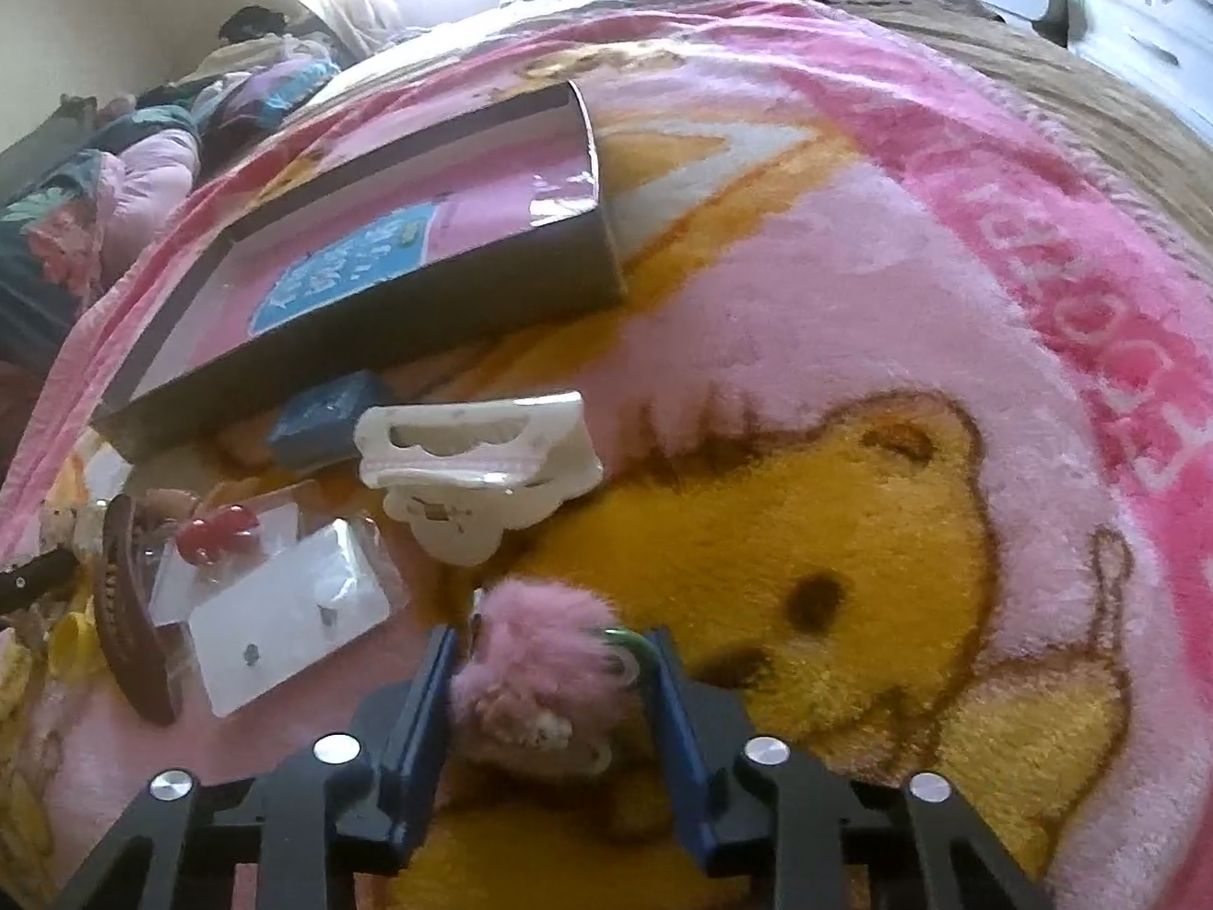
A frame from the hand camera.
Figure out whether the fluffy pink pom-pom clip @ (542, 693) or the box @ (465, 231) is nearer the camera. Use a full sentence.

Between the box @ (465, 231) and the fluffy pink pom-pom clip @ (542, 693), the one that comes first in depth is the fluffy pink pom-pom clip.

